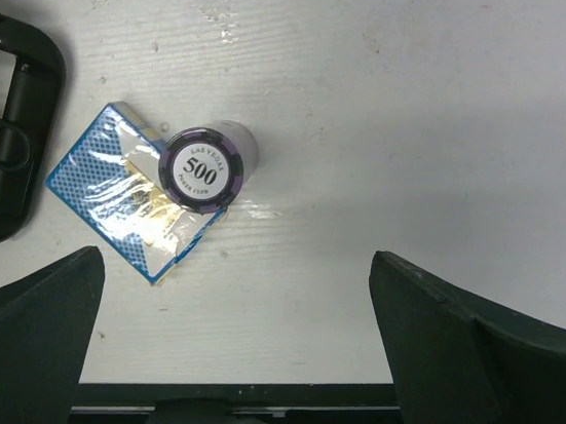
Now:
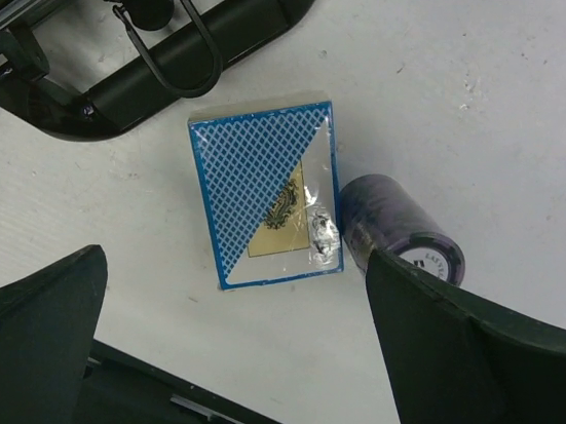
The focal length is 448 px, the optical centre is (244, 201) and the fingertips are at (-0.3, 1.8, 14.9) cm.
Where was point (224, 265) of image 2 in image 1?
[139, 264]
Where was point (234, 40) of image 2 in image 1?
[31, 115]
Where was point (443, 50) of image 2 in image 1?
[172, 13]
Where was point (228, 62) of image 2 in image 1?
[44, 129]
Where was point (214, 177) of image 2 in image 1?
[83, 206]
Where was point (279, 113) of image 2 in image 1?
[85, 135]
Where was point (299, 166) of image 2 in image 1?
[126, 160]
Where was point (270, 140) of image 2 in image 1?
[94, 156]
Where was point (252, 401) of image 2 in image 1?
[283, 375]
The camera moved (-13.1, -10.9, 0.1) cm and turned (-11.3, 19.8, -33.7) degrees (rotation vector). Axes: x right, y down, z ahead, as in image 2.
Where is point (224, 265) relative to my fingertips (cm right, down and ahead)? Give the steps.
Same point in image 1: (139, 264)
Lens distortion: small
With the camera's turn undone = (139, 264) rotated by (11.3, -19.8, 33.7) degrees = (-33, 52)
Shift in x = -33 - 224 = -257 px
Pixels from centre = -33 - 244 = -277 px
Depth = (focal length * move right - pixels from centre * move ahead) / shift = (448 * (-13.1) - (-277) * 0.1) / (-257) = (-5868.8 - (-27.7)) / (-257) = -5841.1 / (-257) = 22.7 cm
Right of the camera = (x - centre x) * depth / focal length = (224 - 244) * 22.7 / 448 = -1.0 cm
Down from the camera = (y - centre y) * depth / focal length = (265 - 201) * 22.7 / 448 = 3.2 cm
From the fingertips = (right, down, depth) - fingertips = (-1.0, 3.2, 22.7) - (-0.3, 1.8, 14.9) = (-0.7, 1.4, 7.8) cm
Is that point where the fingertips would close? no
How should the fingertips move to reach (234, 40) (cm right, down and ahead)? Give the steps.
Same point in image 1: (31, 115)
Lens distortion: small
With the camera's turn undone = (31, 115) rotated by (11.3, -19.8, 33.7) degrees = (-75, -214)
Shift in x = -75 - 234 = -309 px
Pixels from centre = -75 - 244 = -319 px
Depth = (focal length * move right - pixels from centre * move ahead) / shift = (448 * (-13.1) - (-319) * 0.1) / (-309) = (-5868.8 - (-31.9)) / (-309) = -5836.9 / (-309) = 18.9 cm
Right of the camera = (x - centre x) * depth / focal length = (234 - 244) * 18.9 / 448 = -0.4 cm
Down from the camera = (y - centre y) * depth / focal length = (40 - 201) * 18.9 / 448 = -6.8 cm
From the fingertips = (right, down, depth) - fingertips = (-0.4, -6.8, 18.9) - (-0.3, 1.8, 14.9) = (-0.1, -8.6, 4.0) cm
Is that point where the fingertips would close? no
